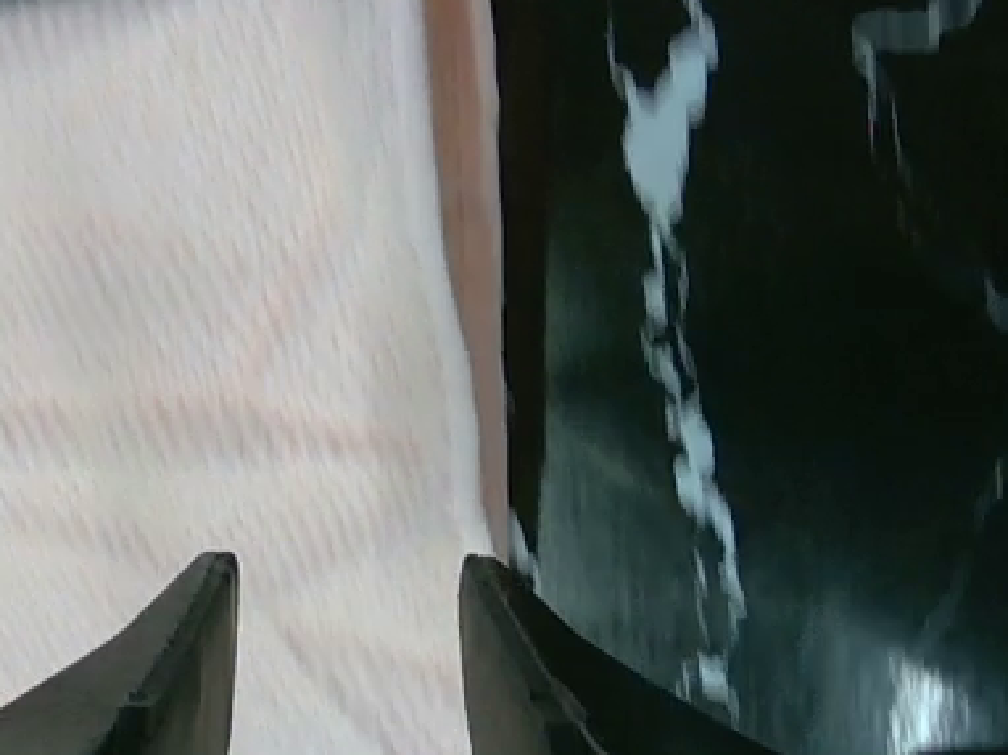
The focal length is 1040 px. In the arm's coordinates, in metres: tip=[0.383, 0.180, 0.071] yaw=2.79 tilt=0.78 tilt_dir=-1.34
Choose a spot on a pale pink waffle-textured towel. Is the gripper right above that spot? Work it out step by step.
Pale pink waffle-textured towel: at (51, 291)
Where the gripper would land: (480, 493)
Error right in the picture ≈ -0.104 m
Error up in the picture ≈ 0.033 m
Picture right, in the arm's axes = (cos(yaw), sin(yaw)) = (cos(2.79), sin(2.79)) = (-0.939, 0.344)
Picture up, in the arm's axes = (-sin(yaw), cos(yaw)) = (-0.344, -0.939)
Move = error right × picture right + error up × picture up = -0.104 × (-0.939, 0.344) + 0.033 × (-0.344, -0.939) = (0.086, -0.067) m
Goal = tip + move = (0.383, 0.180) + (0.086, -0.067) = (0.469, 0.113) m
Length of the move = √(0.086² + (-0.067)²) = 0.109 m
Lined up (within 0.02 m)? 0.109 ≥ 0.02, so no
